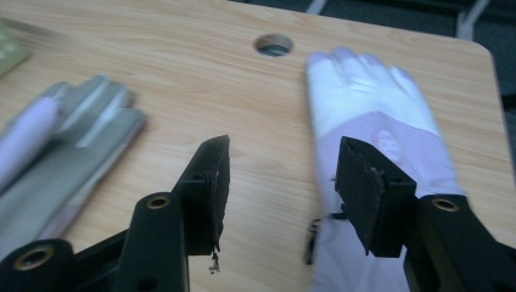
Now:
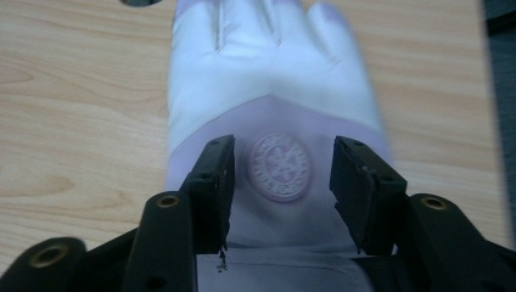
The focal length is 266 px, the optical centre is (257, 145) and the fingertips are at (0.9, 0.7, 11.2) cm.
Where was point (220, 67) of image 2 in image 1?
[350, 94]
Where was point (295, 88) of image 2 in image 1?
[392, 109]
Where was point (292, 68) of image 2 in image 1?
[389, 99]
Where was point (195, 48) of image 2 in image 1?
[330, 83]
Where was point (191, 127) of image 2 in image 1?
[335, 123]
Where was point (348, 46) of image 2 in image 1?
[418, 92]
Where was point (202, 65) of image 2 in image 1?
[337, 92]
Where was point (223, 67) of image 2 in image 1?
[352, 94]
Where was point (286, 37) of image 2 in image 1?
[383, 83]
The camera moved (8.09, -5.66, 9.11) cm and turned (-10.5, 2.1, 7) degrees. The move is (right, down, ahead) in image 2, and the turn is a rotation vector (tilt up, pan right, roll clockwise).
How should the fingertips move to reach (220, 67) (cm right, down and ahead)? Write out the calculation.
In image 1: (350, 94)
Lens distortion: small
Without the rotation = (350, 94) rotated by (10.5, -2.1, -7) degrees = (334, 31)
Shift in x = 334 - 220 = 114 px
Pixels from centre = 334 - 257 = 77 px
Depth = (focal length * move right - pixels from centre * move ahead) / shift = (266 * 8.09 - 77 * 9.11) / 114 = (2151.94 - 701.47) / 114 = 1450.47 / 114 = 12.7 cm
Right of the camera = (x - centre x) * depth / focal length = (220 - 257) * 12.7 / 266 = -1.8 cm
Down from the camera = (y - centre y) * depth / focal length = (67 - 145) * 12.7 / 266 = -3.7 cm
Offset = (right, down, depth) - fingertips = (-1.8, -3.7, 12.7) - (0.9, 0.7, 11.2) = (-2.7, -4.4, 1.5) cm
Would closing now pinch that exact spot? no
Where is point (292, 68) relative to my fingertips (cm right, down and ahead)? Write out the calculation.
In image 1: (389, 99)
Lens distortion: small
Without the rotation = (389, 99) rotated by (10.5, -2.1, -7) degrees = (374, 32)
Shift in x = 374 - 292 = 82 px
Pixels from centre = 374 - 257 = 117 px
Depth = (focal length * move right - pixels from centre * move ahead) / shift = (266 * 8.09 - 117 * 9.11) / 82 = (2151.94 - 1065.87) / 82 = 1086.07 / 82 = 13.2 cm
Right of the camera = (x - centre x) * depth / focal length = (292 - 257) * 13.2 / 266 = 1.7 cm
Down from the camera = (y - centre y) * depth / focal length = (68 - 145) * 13.2 / 266 = -3.8 cm
Offset = (right, down, depth) - fingertips = (1.7, -3.8, 13.2) - (0.9, 0.7, 11.2) = (0.8, -4.5, 2.0) cm
Would closing now pinch that exact spot? no
